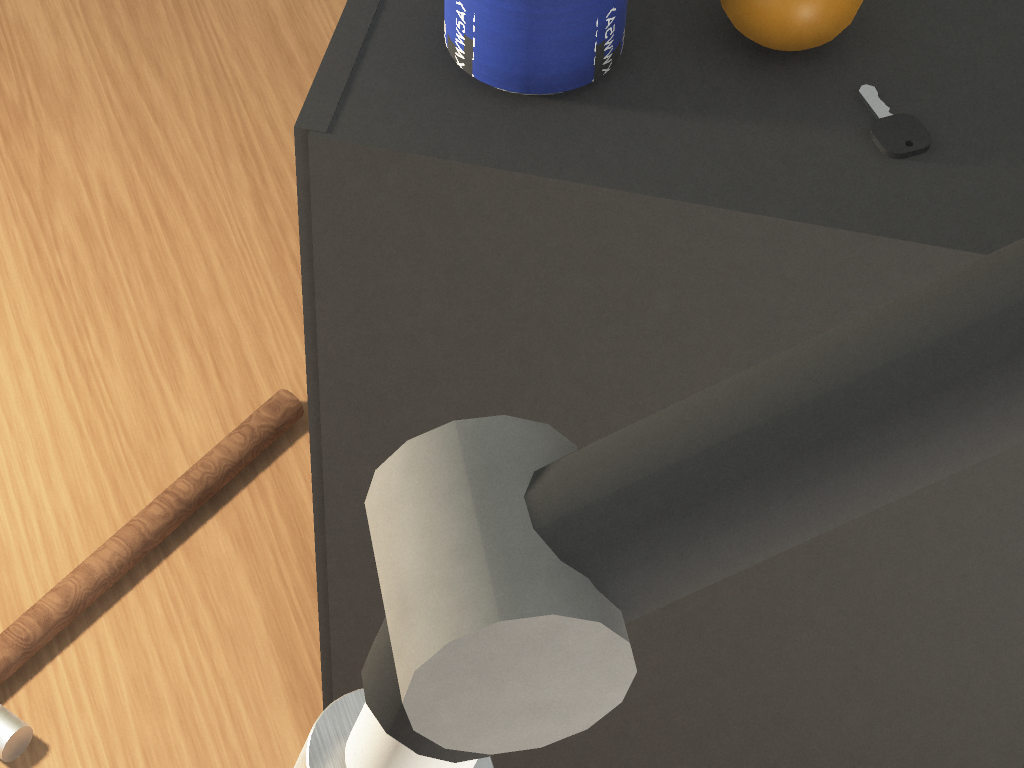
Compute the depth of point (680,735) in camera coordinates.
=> 54.9 inches.
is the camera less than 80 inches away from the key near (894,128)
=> Yes.
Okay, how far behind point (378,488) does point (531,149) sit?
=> 8.5 inches.
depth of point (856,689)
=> 52.1 inches.
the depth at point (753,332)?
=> 44.6 inches.
